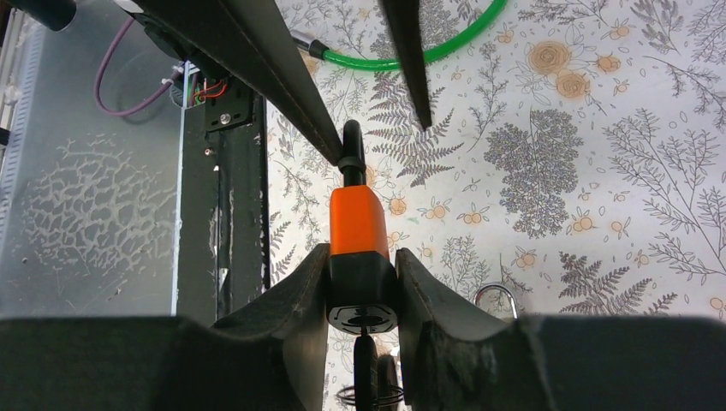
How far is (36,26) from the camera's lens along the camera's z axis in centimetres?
71.7

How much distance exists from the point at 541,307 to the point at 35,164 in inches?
30.25

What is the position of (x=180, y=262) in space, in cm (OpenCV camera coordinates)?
(-23.0, 6.5, 45.6)

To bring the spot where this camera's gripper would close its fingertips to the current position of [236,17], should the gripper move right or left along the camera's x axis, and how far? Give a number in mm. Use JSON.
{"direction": "left", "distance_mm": 32}

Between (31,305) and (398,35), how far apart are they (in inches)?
26.05

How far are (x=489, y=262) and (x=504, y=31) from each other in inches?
10.10

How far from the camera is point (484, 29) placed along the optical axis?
414mm

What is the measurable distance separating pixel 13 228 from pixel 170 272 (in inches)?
13.29

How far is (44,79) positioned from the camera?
0.66m

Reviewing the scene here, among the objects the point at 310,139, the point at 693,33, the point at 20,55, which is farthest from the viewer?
the point at 20,55

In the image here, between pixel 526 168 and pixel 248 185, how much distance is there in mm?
317

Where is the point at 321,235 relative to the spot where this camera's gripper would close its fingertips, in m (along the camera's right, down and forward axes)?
(-0.049, 0.011, 0.261)

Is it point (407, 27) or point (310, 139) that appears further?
point (310, 139)

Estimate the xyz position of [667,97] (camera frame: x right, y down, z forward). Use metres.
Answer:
(0.279, -0.104, 0.339)

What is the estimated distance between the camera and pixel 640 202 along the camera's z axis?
0.32 m

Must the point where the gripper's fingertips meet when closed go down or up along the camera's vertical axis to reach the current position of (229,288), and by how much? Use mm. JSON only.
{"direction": "down", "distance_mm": 73}

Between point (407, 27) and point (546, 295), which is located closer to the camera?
point (407, 27)

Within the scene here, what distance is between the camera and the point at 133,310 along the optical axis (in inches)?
18.09

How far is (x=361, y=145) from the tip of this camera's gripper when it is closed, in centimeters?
4.4

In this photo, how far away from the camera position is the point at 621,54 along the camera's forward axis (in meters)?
0.36

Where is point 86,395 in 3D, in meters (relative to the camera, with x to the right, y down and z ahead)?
(-0.023, 0.016, 0.031)

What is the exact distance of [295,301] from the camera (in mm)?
89

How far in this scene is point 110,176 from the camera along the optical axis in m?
0.54

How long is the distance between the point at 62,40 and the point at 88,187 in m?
0.34

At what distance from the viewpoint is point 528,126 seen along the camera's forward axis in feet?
1.22

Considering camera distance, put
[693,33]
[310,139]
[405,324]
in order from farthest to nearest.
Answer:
[693,33] > [310,139] > [405,324]
